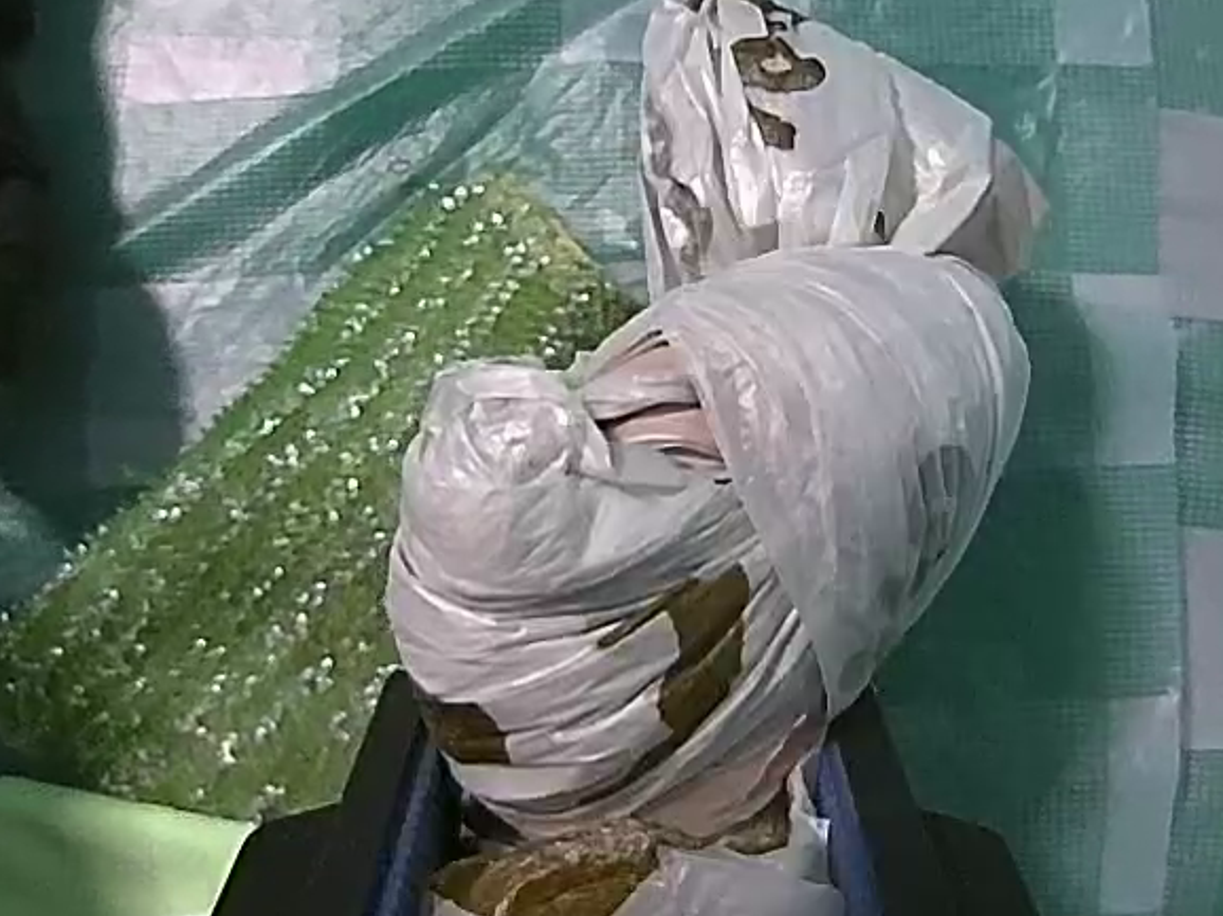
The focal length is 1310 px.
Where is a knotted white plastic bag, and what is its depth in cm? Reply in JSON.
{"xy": [781, 134], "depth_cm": 13.0}
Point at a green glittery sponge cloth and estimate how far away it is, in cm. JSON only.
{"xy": [206, 661], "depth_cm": 16.0}
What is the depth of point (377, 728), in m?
0.104
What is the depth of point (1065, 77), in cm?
17.4
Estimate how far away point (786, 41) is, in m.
0.136
